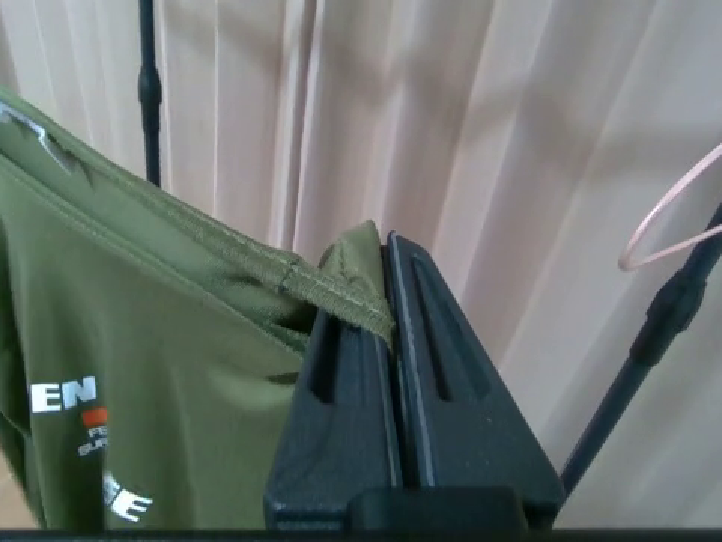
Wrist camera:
> please estimate depth for the spot at (221, 101)
approximately 888 mm
> Quick check: how far is the spot at (221, 101) from the spot at (465, 185)?
approximately 472 mm
> Say the depth of the spot at (573, 372).
approximately 837 mm
